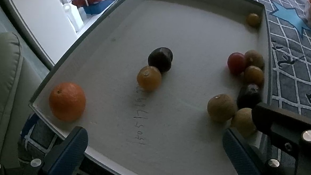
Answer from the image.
**Could you tell me the width of the small yellow-orange citrus seen at [149, 78] (centimeters)?**
2.3 centimeters

**Give the depth of the dark purple plum seen at [160, 59] relative to the camera. Use centimeters.**
16.1 centimeters

**Give me the depth of the rectangular tray seen at [180, 26]. Use centimeters.**
21.9 centimeters

